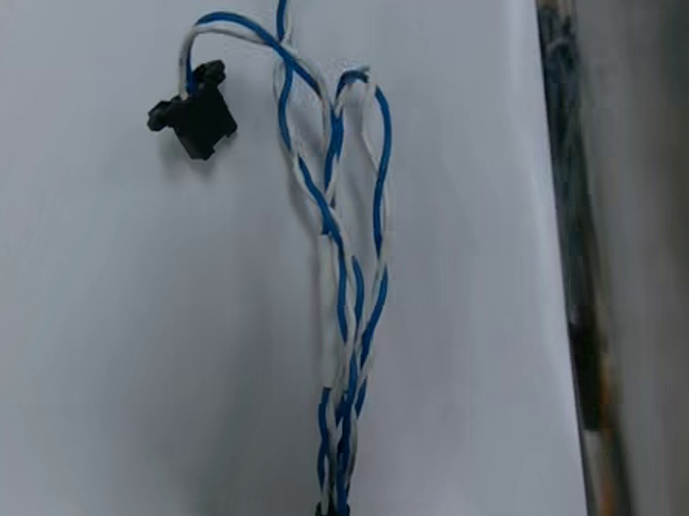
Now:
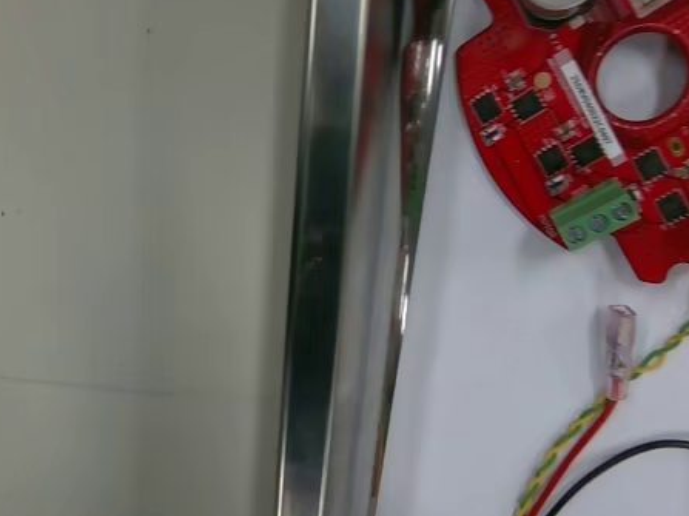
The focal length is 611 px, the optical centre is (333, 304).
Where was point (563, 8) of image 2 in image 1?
out of view
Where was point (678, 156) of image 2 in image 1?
out of view
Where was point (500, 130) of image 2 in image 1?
out of view
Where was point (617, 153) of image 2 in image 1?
out of view
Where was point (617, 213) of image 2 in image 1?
out of view
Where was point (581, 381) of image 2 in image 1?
out of view
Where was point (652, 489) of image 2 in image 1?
out of view
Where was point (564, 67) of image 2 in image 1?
out of view
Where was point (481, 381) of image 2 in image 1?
out of view
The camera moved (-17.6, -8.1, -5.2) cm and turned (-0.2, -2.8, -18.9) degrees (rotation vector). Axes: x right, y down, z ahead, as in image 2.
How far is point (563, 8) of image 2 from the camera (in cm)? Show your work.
Match in image 1: out of view, so can't triangulate
Depth ≈ 11.5 cm
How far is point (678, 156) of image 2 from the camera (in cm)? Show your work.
Match in image 1: out of view, so can't triangulate
Depth ≈ 13.0 cm
